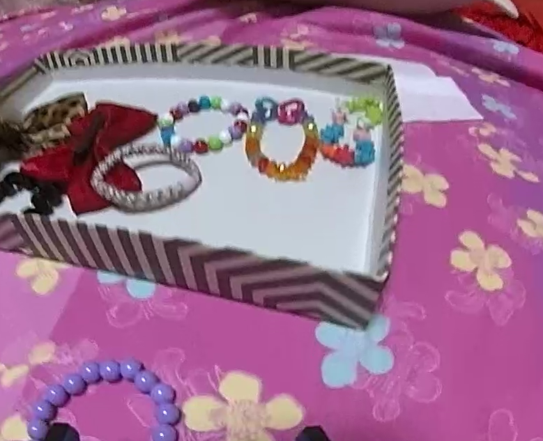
Input: dist the point at (528, 363) to the point at (372, 221)?
1. 0.35 meters
2. 0.11 meters
3. 0.20 meters
Output: 2.
Input: I want to know how far the point at (346, 76) is from the point at (104, 178).
1. 0.21 meters
2. 0.06 meters
3. 0.11 meters
Output: 1.
Input: How far away does the point at (0, 24) sit from the point where this was shot?
1. 0.38 meters
2. 0.12 meters
3. 0.68 meters
4. 0.21 meters
Output: 3.
Input: Is the point at (528, 363) less than 0.3 meters away from where the picture was taken?
1. Yes
2. No
Output: 1.
Input: If you measured from the camera, would the point at (372, 221) or the point at (346, 76) be closer?
1. the point at (346, 76)
2. the point at (372, 221)
Output: 2.
Input: Depth of the point at (429, 279) from the viewer?
1. 0.11 meters
2. 0.06 meters
3. 0.21 meters
Output: 3.
Input: Which is closer: the point at (208, 370), the point at (104, 178)?
1. the point at (208, 370)
2. the point at (104, 178)
Output: 1.
Input: Find the distance between the point at (208, 370) and the point at (429, 279).
1. 0.06 meters
2. 0.12 meters
Output: 2.
